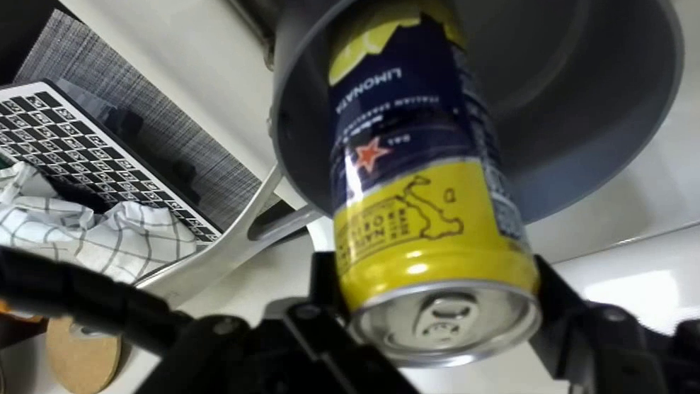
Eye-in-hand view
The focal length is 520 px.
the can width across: 51 millimeters
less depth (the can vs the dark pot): the can
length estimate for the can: 119 millimeters
